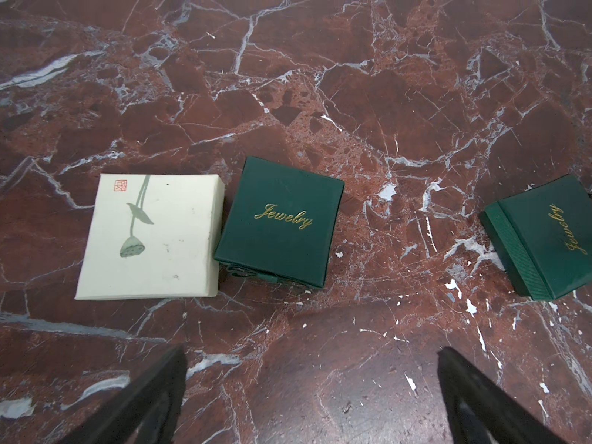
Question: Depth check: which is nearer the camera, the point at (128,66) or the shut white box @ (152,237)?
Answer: The shut white box @ (152,237)

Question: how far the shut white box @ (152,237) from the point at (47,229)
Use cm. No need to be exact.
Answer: 11 cm

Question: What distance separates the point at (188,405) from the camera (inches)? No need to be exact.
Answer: 8 in

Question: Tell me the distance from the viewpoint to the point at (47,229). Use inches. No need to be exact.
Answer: 9 in

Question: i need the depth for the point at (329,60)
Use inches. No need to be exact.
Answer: 11 in

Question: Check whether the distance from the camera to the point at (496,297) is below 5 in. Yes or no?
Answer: No

